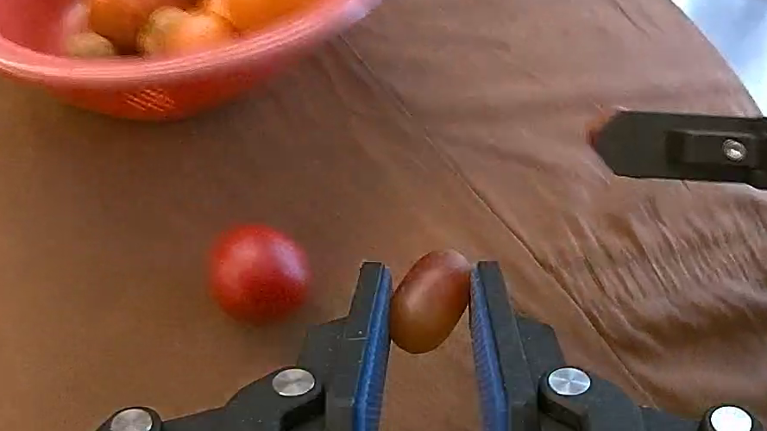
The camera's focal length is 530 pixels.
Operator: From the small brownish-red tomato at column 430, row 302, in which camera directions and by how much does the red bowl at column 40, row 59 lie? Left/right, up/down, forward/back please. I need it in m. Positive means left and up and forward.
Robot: [+0.119, +0.061, +0.015]
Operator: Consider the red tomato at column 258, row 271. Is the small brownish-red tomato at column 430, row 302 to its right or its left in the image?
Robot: right
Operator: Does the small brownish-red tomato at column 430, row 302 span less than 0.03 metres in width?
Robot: yes
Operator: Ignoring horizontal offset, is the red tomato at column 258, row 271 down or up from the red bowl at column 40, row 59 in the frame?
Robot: down
